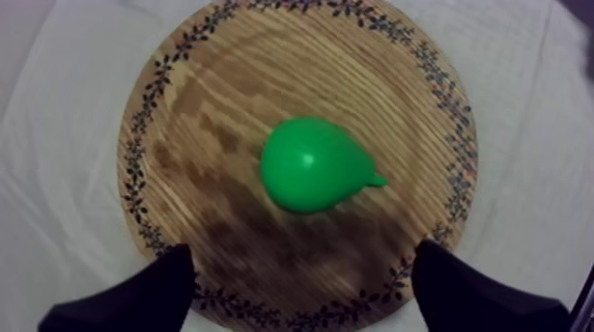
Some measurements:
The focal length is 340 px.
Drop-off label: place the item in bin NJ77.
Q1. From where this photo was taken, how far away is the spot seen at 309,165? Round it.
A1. 24 cm

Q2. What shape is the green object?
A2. It is shaped like a teardrop, rounded at one end and narrowing to a small tip at the other.

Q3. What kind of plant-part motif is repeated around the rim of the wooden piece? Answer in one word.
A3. Leaves

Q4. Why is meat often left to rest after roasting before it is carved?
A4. Resting helps the meat hold on to its juices when it is cut.

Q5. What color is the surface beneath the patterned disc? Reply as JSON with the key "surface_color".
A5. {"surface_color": "white"}

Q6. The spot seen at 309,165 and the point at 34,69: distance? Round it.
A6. 42 cm

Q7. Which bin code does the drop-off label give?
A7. The label gives bin code NJ77.

